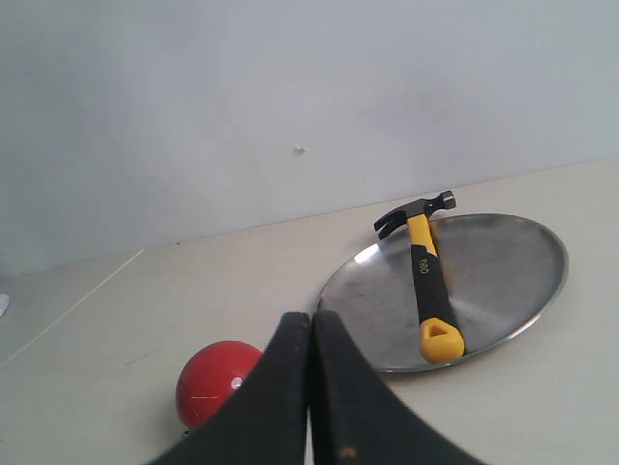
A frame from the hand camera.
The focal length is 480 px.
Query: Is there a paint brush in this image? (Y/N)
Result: N
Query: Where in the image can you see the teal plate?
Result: not in the image
